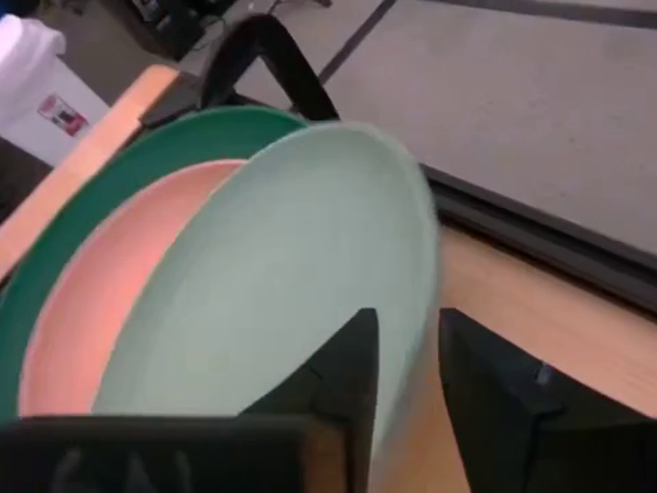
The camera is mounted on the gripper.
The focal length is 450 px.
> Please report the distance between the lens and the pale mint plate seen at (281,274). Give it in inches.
7.7 in or so.
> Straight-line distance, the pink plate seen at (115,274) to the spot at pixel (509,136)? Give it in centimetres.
Around 112.4 cm.
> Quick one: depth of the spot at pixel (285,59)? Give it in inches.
Roughly 14.4 in from the viewpoint.
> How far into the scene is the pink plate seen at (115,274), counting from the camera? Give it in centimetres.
It's roughly 29.6 cm from the lens.
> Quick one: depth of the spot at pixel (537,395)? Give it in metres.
The camera is 0.061 m from the spot at pixel (537,395).
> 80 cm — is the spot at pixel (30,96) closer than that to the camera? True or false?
False
